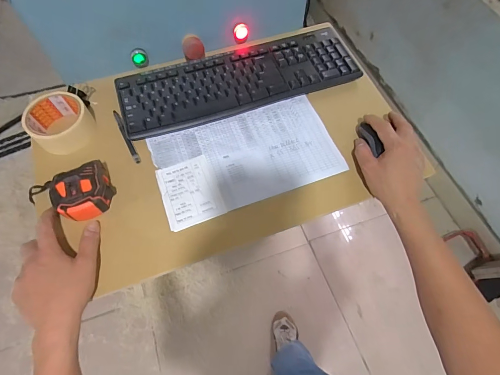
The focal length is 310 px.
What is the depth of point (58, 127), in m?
0.48
